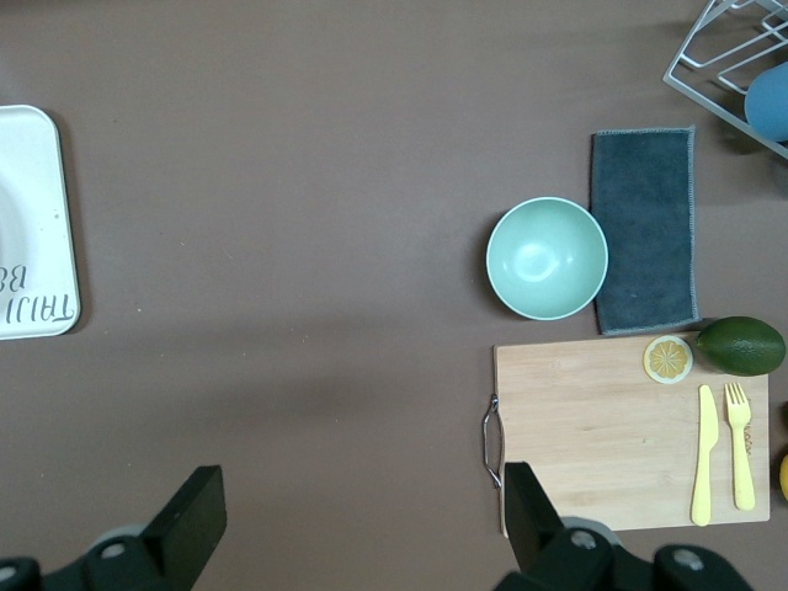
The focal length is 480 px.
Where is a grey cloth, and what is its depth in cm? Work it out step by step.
Location: (647, 232)
Edges: (641, 129), (646, 331)
Span in pixels = √((646 - 641)² + (331 - 129)²) = 202 px
True span ≈ 23.8 cm
Distance = focal length × true span / span in pixels = 480 × 23.8 / 202 = 56.6 cm
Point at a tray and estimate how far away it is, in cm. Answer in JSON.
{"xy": [38, 221], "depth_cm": 55.4}
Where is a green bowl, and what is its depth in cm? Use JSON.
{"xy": [547, 259], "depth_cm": 55.6}
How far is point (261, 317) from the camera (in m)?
0.567
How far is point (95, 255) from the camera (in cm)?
56.0
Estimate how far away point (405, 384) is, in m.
0.574
